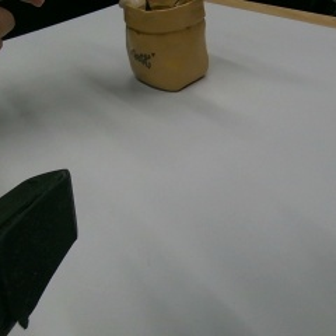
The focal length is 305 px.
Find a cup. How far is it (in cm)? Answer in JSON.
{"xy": [167, 44], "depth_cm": 27.0}
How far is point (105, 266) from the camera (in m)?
0.168
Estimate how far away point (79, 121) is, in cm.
27.8
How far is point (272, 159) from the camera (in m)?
0.219
